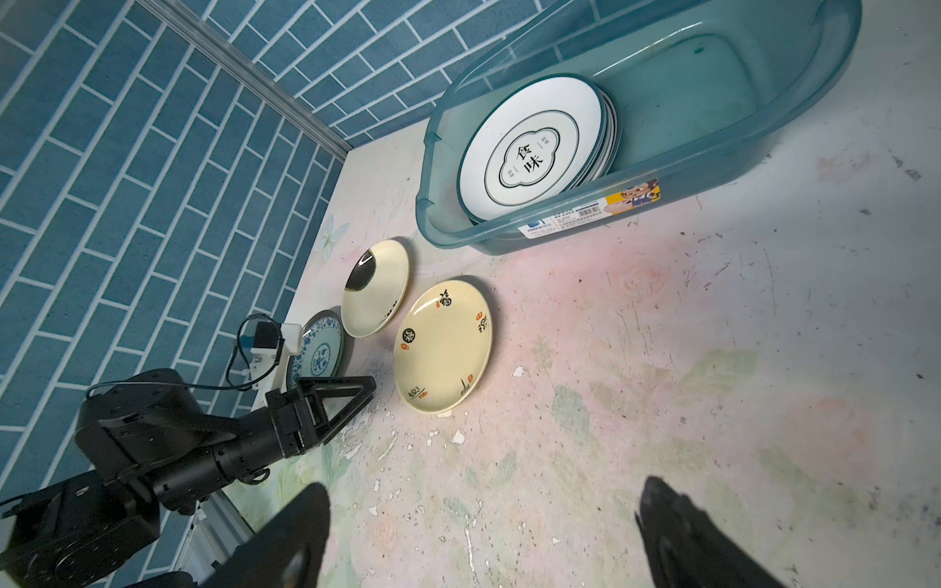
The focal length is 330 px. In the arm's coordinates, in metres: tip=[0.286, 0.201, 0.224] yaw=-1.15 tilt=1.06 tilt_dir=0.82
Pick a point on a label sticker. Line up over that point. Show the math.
Label sticker: pixel (619, 205)
Spot straight below the gripper: (636, 488)
Offset right in the picture ~ 0.037 m (measured in the arm's xy plane; from this camera angle, the point appears left of the landing spot)
Offset up in the picture ~ 0.212 m
Picture right, in the arm's axes = (cos(yaw), sin(yaw)) = (cos(-1.15), sin(-1.15)) = (0.408, -0.913)
Picture up, in the arm's axes = (-sin(yaw), cos(yaw)) = (0.913, 0.408)
Move = offset right * picture right + offset up * picture up = 0.037 * (0.408, -0.913) + 0.212 * (0.913, 0.408) = (0.209, 0.053) m
Goal = tip + move = (0.286, 0.201) + (0.209, 0.053) = (0.495, 0.254) m
Length of the move = sqrt(0.209**2 + 0.053**2) = 0.216 m
Already lined up (within 0.02 m)? 0.216 >= 0.02, so no
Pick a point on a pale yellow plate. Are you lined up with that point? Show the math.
Pale yellow plate: pixel (446, 331)
Spot straight below the gripper: (636, 488)
Offset right in the picture ~ -0.191 m
Offset up in the picture ~ 0.161 m
Picture right, in the arm's axes = (cos(yaw), sin(yaw)) = (cos(-1.15), sin(-1.15)) = (0.408, -0.913)
Picture up, in the arm's axes = (-sin(yaw), cos(yaw)) = (0.913, 0.408)
Move = offset right * picture right + offset up * picture up = -0.191 * (0.408, -0.913) + 0.161 * (0.913, 0.408) = (0.069, 0.240) m
Goal = tip + move = (0.286, 0.201) + (0.069, 0.240) = (0.355, 0.441) m
Length of the move = sqrt(0.069**2 + 0.240**2) = 0.250 m
Lined up (within 0.02 m)? 0.250 >= 0.02, so no
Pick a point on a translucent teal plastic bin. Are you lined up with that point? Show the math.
Translucent teal plastic bin: pixel (710, 72)
Spot straight below the gripper: (636, 488)
Offset right in the picture ~ 0.140 m
Offset up in the picture ~ 0.346 m
Picture right, in the arm's axes = (cos(yaw), sin(yaw)) = (cos(-1.15), sin(-1.15)) = (0.408, -0.913)
Picture up, in the arm's axes = (-sin(yaw), cos(yaw)) = (0.913, 0.408)
Move = offset right * picture right + offset up * picture up = 0.140 * (0.408, -0.913) + 0.346 * (0.913, 0.408) = (0.373, 0.013) m
Goal = tip + move = (0.286, 0.201) + (0.373, 0.013) = (0.659, 0.214) m
Length of the move = sqrt(0.373**2 + 0.013**2) = 0.373 m
Lined up (within 0.02 m)? 0.373 >= 0.02, so no
